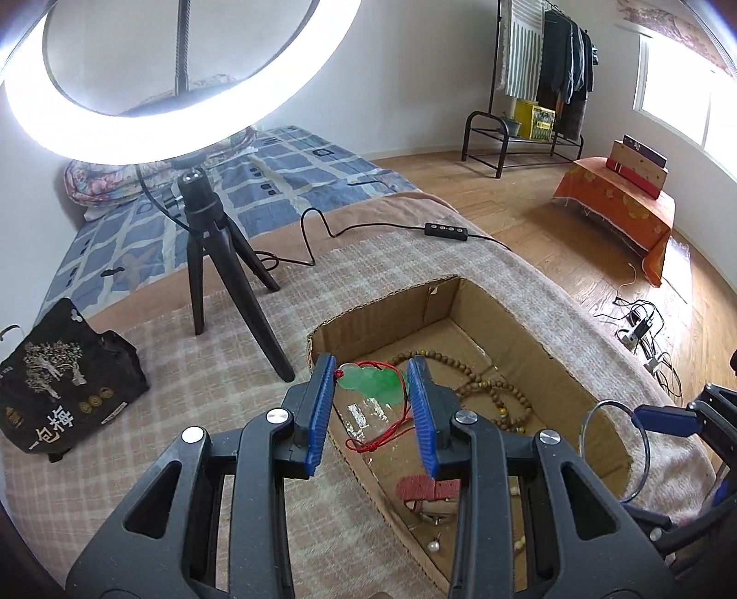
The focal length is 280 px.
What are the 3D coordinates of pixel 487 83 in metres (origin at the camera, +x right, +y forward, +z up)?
(0.932, 1.658, 1.633)

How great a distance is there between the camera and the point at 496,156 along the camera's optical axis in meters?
1.883

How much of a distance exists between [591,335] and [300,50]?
1.417 ft

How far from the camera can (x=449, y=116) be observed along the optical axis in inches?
68.19

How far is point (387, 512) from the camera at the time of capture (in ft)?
0.417

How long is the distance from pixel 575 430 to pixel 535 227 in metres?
1.210

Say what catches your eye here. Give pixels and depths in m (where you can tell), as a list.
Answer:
- ring-light tripod (221, 272)
- green pendant (371, 381)
- cardboard box (506, 345): 0.244 m
- remote (445, 229): 0.434 m
- black pouch (60, 382)
- pink-beige plaid blanket (207, 368): 0.263 m

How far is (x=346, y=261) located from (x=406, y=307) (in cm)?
14.9

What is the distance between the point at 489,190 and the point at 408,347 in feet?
4.711

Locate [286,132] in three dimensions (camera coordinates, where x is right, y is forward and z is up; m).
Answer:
(-0.379, 1.117, 0.722)

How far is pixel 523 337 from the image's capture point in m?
0.225

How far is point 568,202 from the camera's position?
130.8cm

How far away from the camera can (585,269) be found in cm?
93.0

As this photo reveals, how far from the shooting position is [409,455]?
202 mm

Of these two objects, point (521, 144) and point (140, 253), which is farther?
point (521, 144)

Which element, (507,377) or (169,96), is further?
(507,377)

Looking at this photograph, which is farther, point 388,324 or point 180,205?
point 180,205

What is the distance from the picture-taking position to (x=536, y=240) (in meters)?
1.064
